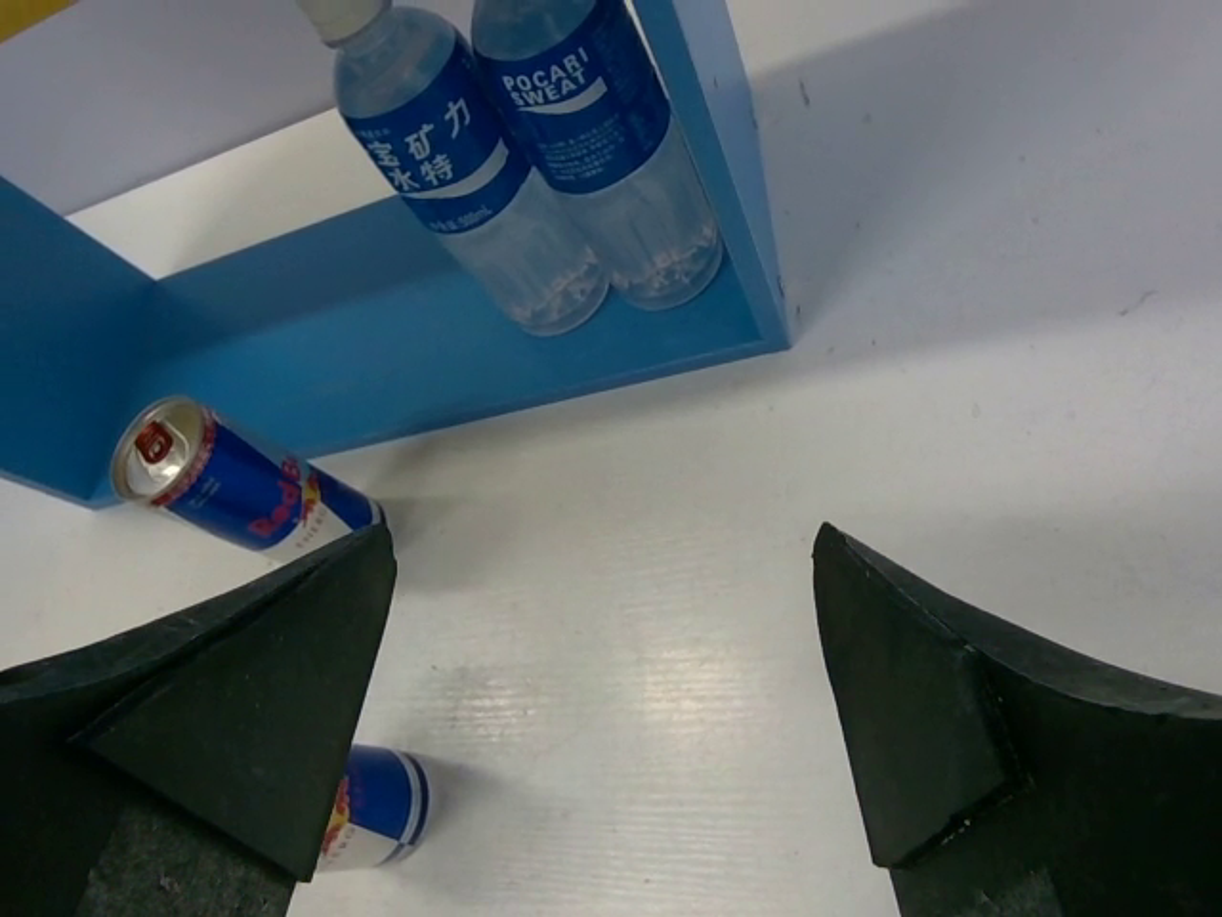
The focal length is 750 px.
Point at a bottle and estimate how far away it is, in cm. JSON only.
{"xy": [409, 94], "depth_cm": 29.4}
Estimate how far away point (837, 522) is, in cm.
34.0
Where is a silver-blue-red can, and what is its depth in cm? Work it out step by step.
Pixel: (184, 463)
Edge pixels: (222, 536), (267, 445)
Size in the image = sqrt((267 - 222)**2 + (536 - 445)**2) = 102 px
Real size ~ 4.7 cm
Depth = focal length * real size / size in the image = 750 * 4.7 / 102 = 34.6 cm
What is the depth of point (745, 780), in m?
0.310
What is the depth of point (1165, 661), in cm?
27.4
